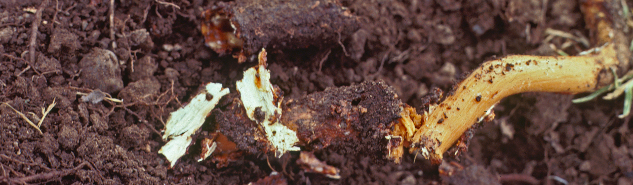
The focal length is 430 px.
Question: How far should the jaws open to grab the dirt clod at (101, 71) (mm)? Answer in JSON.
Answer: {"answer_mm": 14}

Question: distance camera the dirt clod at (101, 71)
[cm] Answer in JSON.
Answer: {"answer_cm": 14.7}

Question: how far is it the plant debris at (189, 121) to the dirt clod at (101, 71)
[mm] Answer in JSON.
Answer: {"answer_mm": 35}

